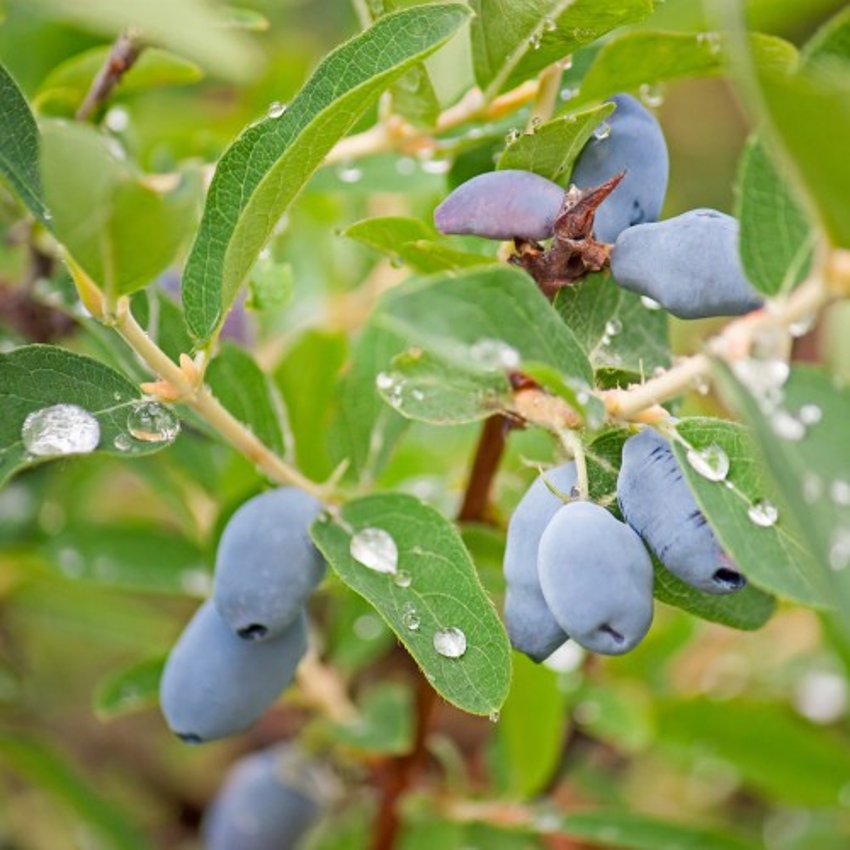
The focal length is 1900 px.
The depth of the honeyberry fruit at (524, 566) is 7.6 in.
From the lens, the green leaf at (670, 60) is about 9.0 in away.
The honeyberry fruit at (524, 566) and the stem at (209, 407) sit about 1.7 in from each other.
